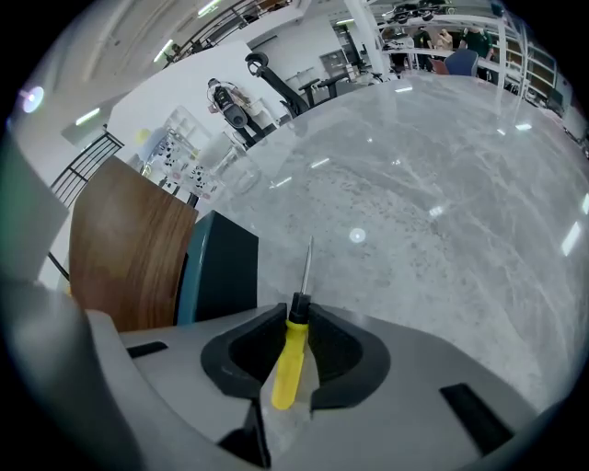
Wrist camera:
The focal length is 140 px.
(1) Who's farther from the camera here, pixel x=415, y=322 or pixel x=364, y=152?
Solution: Pixel x=364, y=152 is farther.
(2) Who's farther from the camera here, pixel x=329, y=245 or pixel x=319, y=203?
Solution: Pixel x=319, y=203 is farther.
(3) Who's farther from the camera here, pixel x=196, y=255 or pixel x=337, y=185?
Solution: Pixel x=337, y=185 is farther.
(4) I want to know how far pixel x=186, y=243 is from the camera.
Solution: It's about 12.3 cm away.
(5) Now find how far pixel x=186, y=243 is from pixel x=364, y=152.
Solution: Around 23.6 cm.
